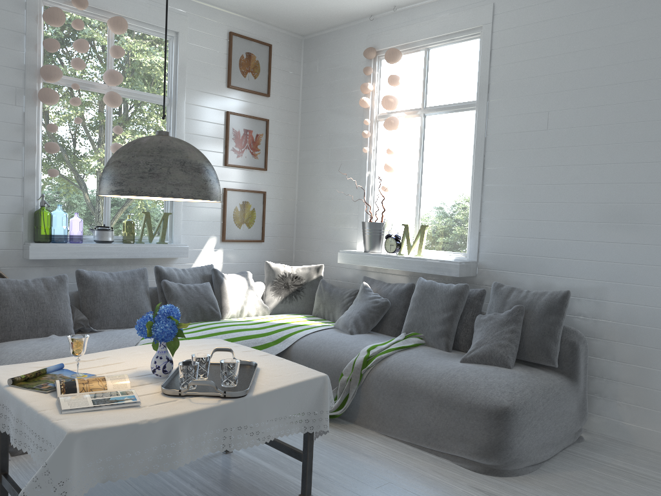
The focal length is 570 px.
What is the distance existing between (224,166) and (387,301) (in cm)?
238

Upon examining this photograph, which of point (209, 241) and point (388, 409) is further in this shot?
point (209, 241)

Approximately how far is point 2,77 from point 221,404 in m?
3.70

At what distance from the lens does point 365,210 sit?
240 inches

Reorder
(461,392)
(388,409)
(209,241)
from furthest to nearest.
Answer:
1. (209,241)
2. (388,409)
3. (461,392)

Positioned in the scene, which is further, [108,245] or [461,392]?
[108,245]

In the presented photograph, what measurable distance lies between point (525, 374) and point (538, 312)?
1.69 feet

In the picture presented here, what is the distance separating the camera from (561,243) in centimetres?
460

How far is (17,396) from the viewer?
2.42 metres

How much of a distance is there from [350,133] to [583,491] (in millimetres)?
4166

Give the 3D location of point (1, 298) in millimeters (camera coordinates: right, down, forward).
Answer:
(-2407, 295, 4189)

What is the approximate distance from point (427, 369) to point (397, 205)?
2239mm

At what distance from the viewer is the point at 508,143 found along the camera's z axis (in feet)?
16.1

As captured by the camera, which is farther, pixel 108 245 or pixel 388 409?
pixel 108 245

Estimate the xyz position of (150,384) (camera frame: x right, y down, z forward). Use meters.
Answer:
(-0.85, 0.60, 2.70)

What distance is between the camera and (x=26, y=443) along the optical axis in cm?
232

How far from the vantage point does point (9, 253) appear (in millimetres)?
4752

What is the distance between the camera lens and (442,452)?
378 cm

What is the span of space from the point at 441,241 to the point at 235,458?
2.90 meters

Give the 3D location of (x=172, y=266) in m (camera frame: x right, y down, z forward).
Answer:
(-1.60, 0.08, 5.81)

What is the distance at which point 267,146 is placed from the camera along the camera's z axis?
21.3 feet

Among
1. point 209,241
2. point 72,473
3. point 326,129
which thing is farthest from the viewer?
point 326,129

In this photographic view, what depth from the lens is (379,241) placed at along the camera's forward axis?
5.72 m
